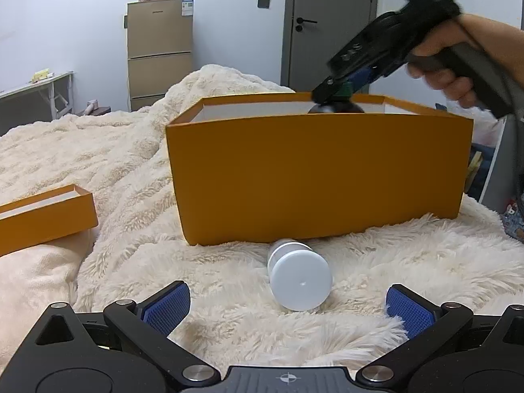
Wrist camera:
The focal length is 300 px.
Q1. 240 mm wide hole, the orange box located at column 261, row 169 pass or not
Return a boolean.
A1. true

Q2. I'd like to know the distance between the fluffy cream blanket located at column 464, row 260 and the orange box located at column 261, row 169.
A2. about 169 mm

Q3. Camera distance of the fluffy cream blanket?
A3. about 174 mm

